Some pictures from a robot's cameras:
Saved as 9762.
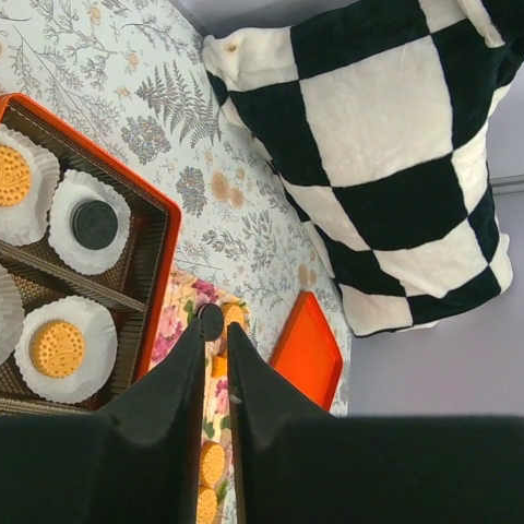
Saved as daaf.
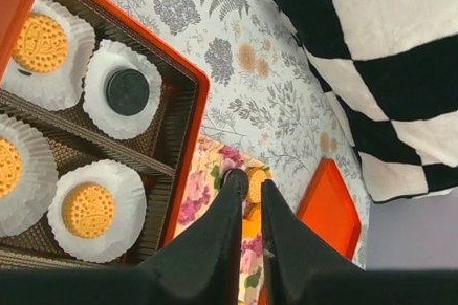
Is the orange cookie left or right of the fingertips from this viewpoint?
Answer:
Left
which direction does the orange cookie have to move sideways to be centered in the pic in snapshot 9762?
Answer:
Right
